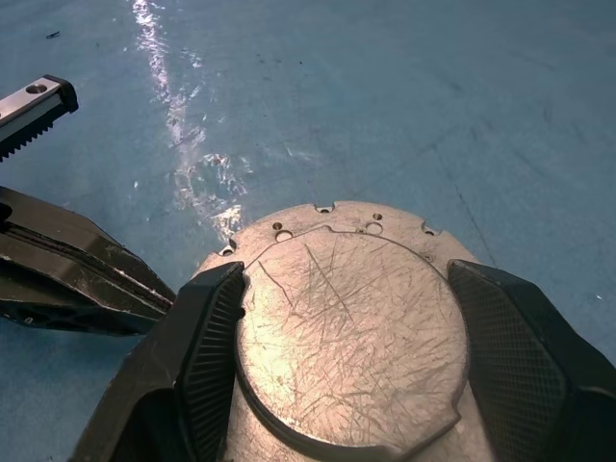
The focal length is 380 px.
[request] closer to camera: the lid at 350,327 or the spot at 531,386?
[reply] The spot at 531,386.
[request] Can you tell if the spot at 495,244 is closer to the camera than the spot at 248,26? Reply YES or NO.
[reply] YES.
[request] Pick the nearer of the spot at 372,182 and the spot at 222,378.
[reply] The spot at 222,378.
